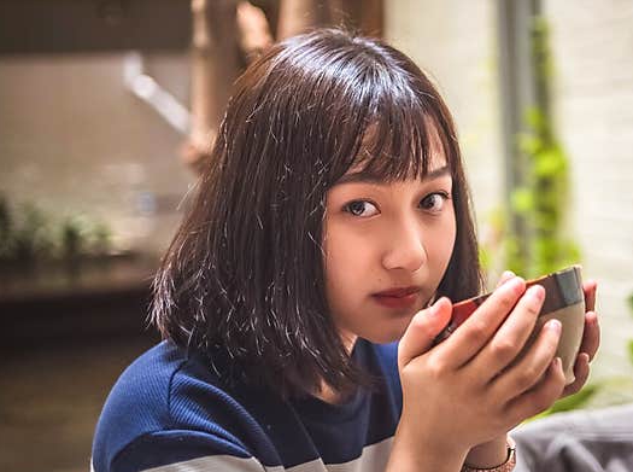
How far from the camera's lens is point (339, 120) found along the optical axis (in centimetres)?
77

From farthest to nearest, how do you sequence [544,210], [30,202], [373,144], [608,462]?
[544,210], [30,202], [608,462], [373,144]

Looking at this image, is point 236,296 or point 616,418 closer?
point 236,296

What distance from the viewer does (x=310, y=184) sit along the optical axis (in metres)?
0.77

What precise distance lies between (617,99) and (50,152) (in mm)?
1340

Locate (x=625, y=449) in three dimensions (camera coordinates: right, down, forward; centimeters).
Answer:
(41, 28, 132)

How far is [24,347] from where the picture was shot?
2453 mm

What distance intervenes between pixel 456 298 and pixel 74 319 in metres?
1.68

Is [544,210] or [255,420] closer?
[255,420]

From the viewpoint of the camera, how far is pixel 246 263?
798mm

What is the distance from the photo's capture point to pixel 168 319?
32.2 inches

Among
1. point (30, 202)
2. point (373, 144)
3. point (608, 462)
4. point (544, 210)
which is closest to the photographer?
point (373, 144)

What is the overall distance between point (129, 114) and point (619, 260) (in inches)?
48.1

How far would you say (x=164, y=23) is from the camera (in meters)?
2.19

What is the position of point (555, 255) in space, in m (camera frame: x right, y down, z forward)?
(0.65, 0.05, 2.71)

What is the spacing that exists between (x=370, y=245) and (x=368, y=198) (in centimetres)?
4

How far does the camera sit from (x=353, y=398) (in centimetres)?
86

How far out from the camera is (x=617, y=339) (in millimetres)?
2451

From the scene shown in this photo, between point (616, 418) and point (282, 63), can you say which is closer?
point (282, 63)

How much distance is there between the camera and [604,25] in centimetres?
245

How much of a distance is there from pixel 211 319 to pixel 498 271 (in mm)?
2063

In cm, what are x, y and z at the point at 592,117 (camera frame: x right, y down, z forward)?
(70, -30, 254)

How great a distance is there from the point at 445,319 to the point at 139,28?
1.69 m
